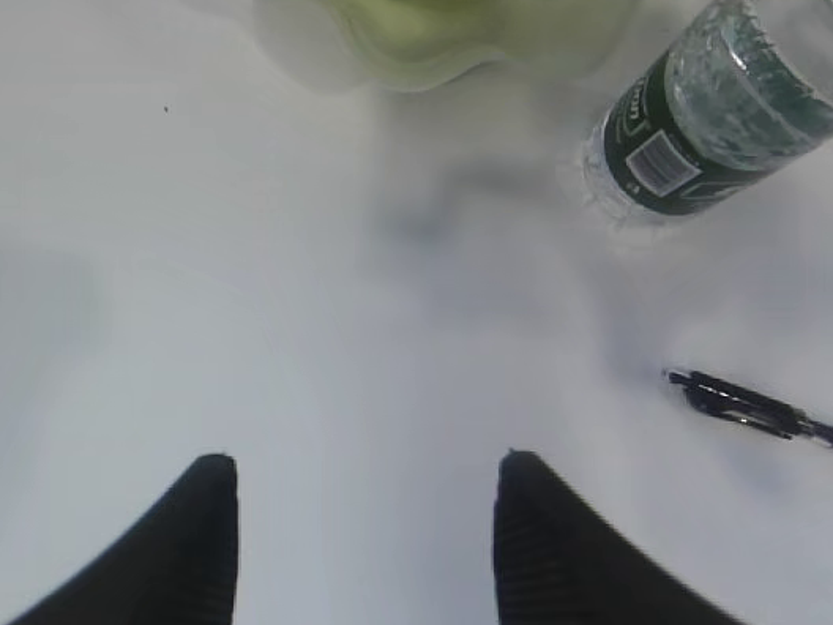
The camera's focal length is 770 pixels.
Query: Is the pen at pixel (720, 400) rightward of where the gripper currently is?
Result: yes
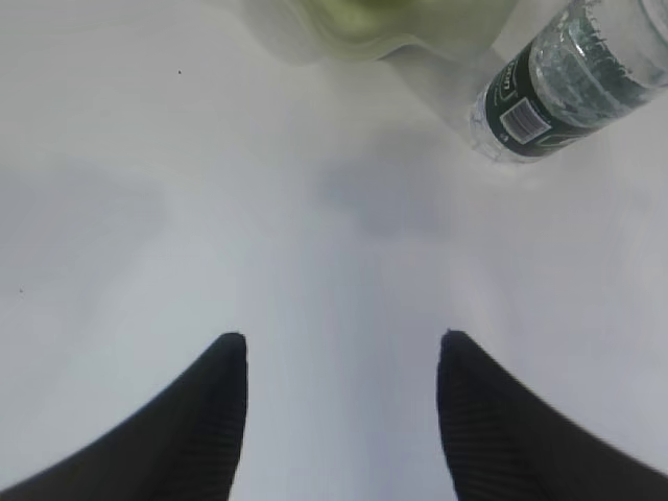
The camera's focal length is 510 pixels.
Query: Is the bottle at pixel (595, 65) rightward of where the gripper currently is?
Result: yes
